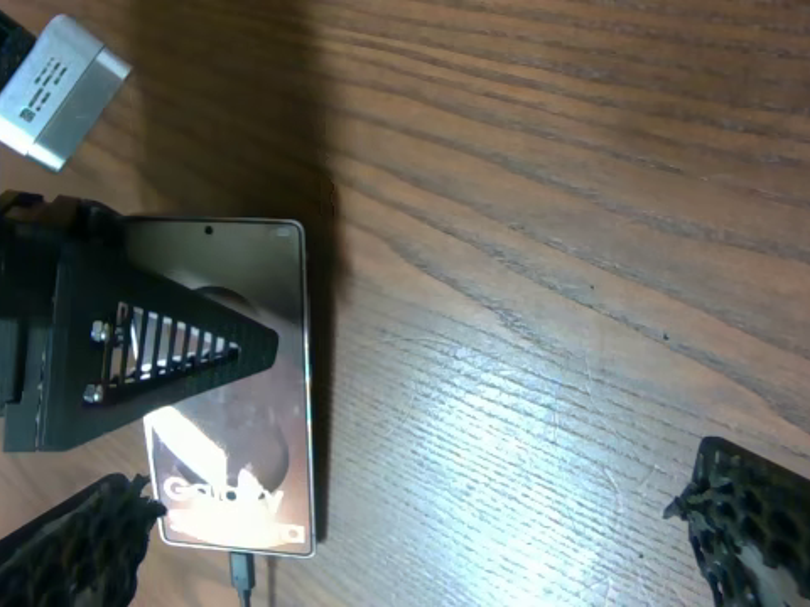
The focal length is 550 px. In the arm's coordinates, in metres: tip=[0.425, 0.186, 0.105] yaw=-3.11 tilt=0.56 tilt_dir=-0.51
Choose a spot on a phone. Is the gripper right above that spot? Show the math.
Phone: at (228, 445)
Where the gripper would land: (549, 359)
Error right in the picture ≈ -0.134 m
Error up in the picture ≈ -0.052 m
Picture right, in the arm's axes = (cos(yaw), sin(yaw)) = (cos(-3.11), sin(-3.11)) = (-1.000, -0.032)
Picture up, in the arm's axes = (-sin(yaw), cos(yaw)) = (0.032, -1.000)
Move = error right * picture right + error up * picture up = -0.134 * (-1.000, -0.032) + (-0.052) * (0.032, -1.000) = (0.132, 0.056) m
Goal = tip + move = (0.425, 0.186) + (0.132, 0.056) = (0.557, 0.242) m
Distance to move = sqrt(0.132^2 + 0.056^2) = 0.143 m
Lined up (within 0.02 m)? 0.143 >= 0.02, so no
